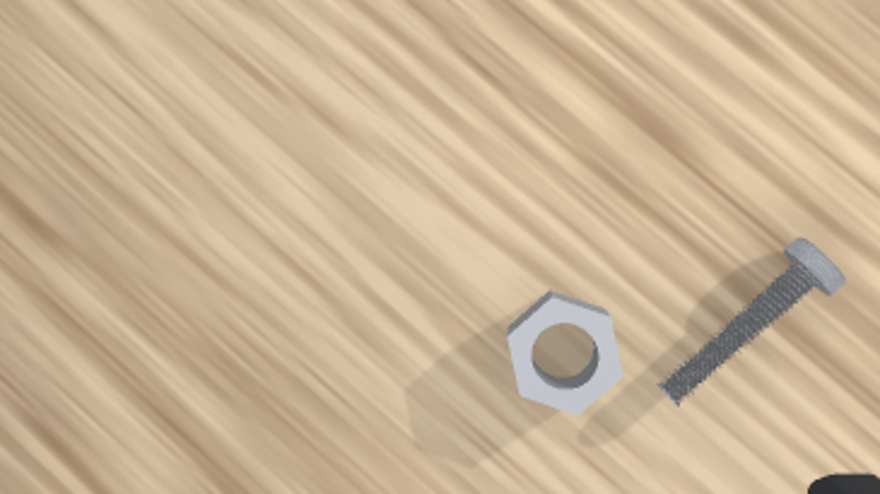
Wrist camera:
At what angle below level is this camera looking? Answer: Around 84 deg.
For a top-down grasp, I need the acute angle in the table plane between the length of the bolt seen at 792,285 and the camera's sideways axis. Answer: Around 43 deg.
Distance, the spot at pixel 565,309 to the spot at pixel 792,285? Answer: Around 6.8 centimeters.
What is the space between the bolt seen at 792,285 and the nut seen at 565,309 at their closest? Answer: Around 1.2 centimeters.
